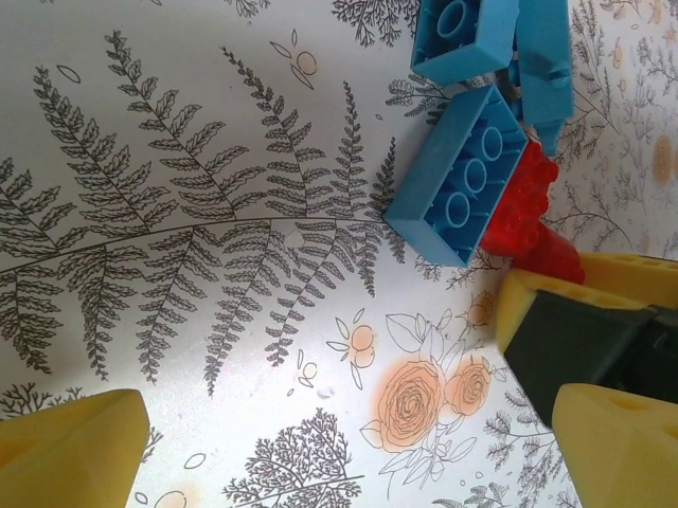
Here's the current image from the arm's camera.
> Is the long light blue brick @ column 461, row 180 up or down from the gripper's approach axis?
up
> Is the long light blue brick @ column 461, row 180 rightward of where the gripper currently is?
yes
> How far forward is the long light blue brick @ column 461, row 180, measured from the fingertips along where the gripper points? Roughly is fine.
about 8 centimetres
